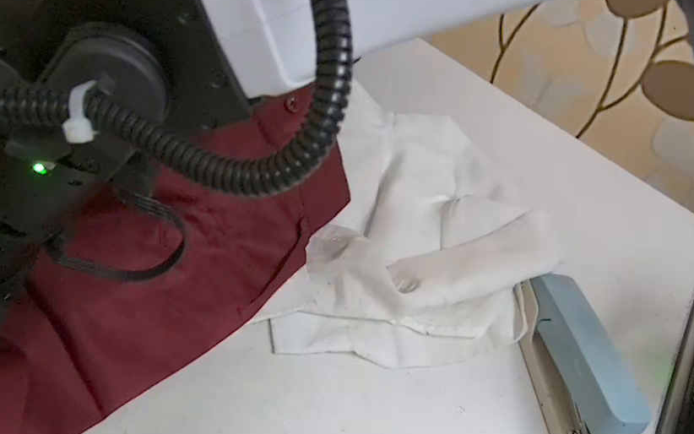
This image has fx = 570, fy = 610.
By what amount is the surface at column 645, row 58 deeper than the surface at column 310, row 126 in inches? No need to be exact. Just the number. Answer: 20
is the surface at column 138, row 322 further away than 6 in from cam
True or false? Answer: True.
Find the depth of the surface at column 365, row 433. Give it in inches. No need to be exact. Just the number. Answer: 14
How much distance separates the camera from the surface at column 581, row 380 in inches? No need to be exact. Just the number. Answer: 15
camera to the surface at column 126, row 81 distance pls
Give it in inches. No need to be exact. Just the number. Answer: 7
